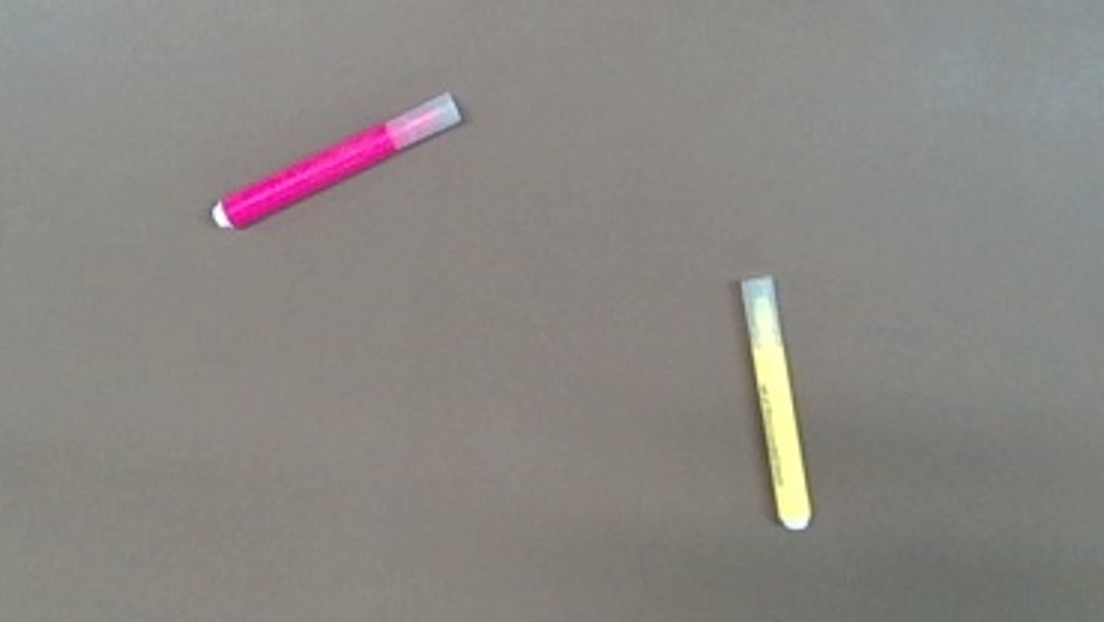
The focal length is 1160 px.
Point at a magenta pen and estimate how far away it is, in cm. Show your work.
Position in the image: (339, 168)
Endpoints: (217, 220), (455, 107)
Size in the image = sqrt((455 - 217)**2 + (220 - 107)**2) = 263 px
True size ~ 13.2 cm
Distance from the camera = focal length * true size / size in the image = 1160 * 13.2 / 263 = 58.2 cm
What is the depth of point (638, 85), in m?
0.576
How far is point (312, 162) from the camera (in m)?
0.582
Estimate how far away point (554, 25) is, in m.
0.574
